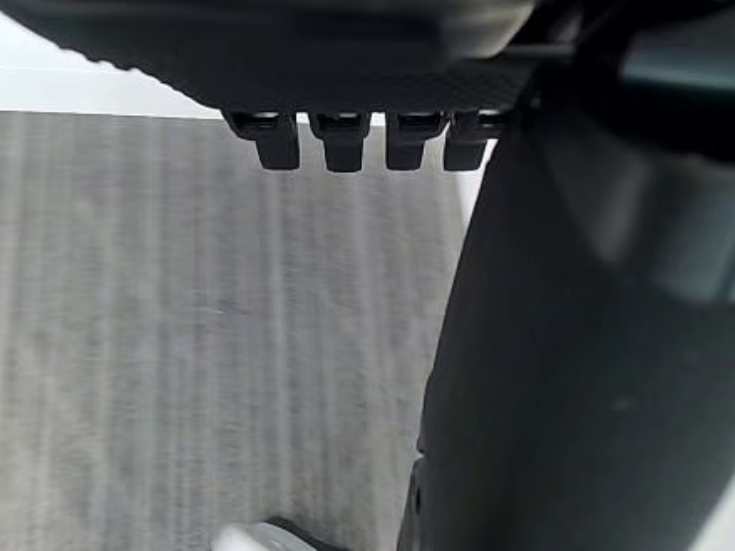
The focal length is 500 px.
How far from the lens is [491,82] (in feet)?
0.190

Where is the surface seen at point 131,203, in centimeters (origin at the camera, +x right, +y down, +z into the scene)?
(-30.4, -9.3, 63.7)

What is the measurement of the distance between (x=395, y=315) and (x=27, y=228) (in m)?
0.471

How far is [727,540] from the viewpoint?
0.333 m

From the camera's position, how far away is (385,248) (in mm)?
680

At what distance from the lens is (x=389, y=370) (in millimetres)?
638

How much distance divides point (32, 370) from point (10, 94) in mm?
350

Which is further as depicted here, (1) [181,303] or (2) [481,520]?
(1) [181,303]

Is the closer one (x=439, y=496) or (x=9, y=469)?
(x=439, y=496)

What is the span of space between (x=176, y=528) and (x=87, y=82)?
1.771 feet

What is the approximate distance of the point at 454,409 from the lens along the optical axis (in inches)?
2.68

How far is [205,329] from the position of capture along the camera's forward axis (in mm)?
613

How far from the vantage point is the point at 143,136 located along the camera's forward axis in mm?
664

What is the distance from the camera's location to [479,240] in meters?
0.063

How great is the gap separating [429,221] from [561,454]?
0.655m

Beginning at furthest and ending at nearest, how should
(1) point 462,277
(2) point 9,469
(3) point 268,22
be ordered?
(2) point 9,469 > (1) point 462,277 > (3) point 268,22

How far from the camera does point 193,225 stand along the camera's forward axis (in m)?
0.644

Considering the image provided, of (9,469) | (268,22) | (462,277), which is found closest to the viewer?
(268,22)

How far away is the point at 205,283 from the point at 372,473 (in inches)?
12.22

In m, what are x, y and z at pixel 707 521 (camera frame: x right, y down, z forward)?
(0.045, 0.032, 0.067)

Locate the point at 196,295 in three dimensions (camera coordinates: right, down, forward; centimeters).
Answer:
(-21.3, 2.4, 62.2)

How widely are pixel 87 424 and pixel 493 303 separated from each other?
625 mm

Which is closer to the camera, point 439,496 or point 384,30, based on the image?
point 384,30
